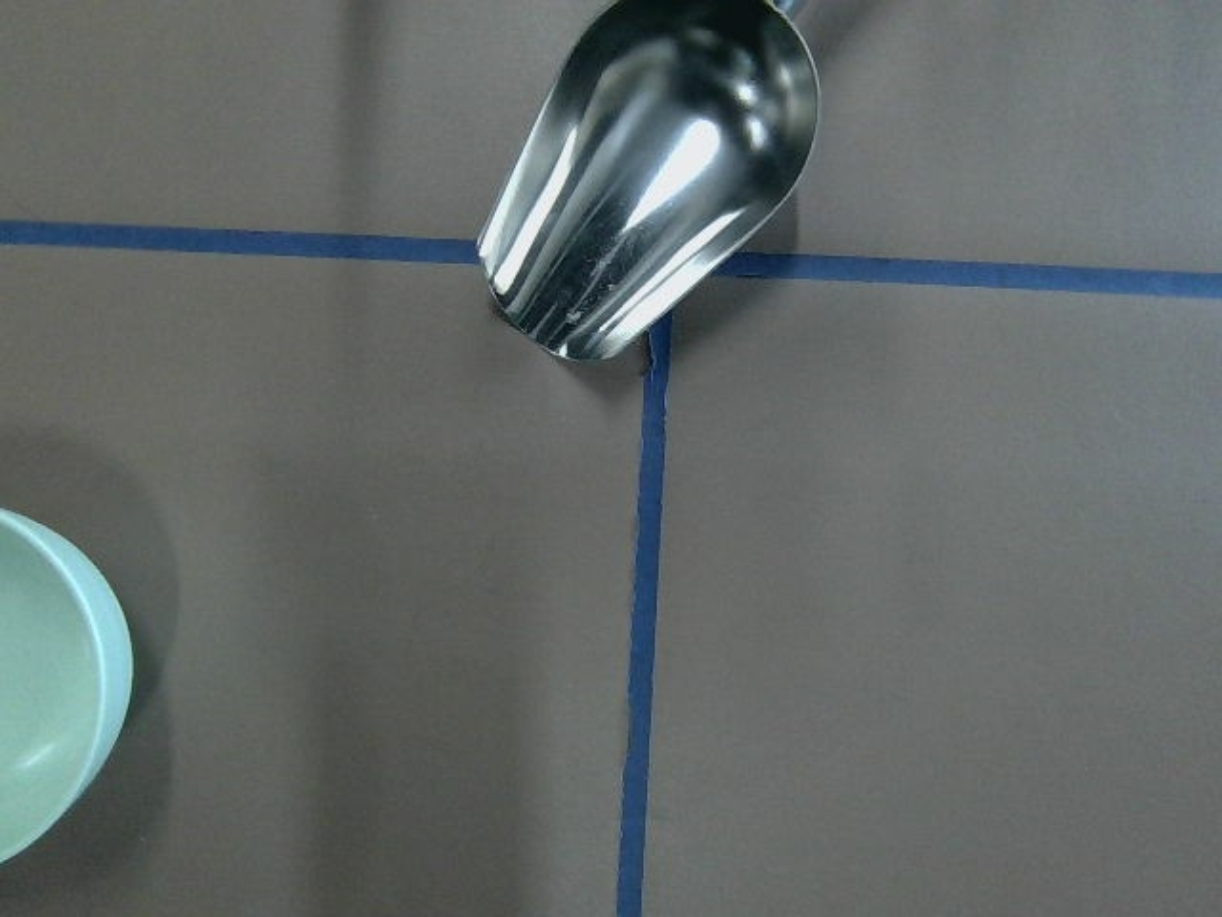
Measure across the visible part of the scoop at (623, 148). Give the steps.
True size ≈ 9.3 cm
Opposite edges: (543, 105), (762, 222)
Size in pixels = √((762 − 543)² + (222 − 105)²) = 248 px
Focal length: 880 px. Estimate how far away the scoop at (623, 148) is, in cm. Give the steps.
Distance from the camera = focal length × true size ÷ size in pixels = 880 × 9.3 ÷ 248 = 33.0 cm
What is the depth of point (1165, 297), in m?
0.354
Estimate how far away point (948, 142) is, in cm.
35.8
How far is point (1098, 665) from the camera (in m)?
0.352
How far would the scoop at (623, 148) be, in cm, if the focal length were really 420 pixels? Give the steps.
Distance from the camera = focal length × true size ÷ size in pixels = 420 × 9.3 ÷ 248 = 15.8 cm
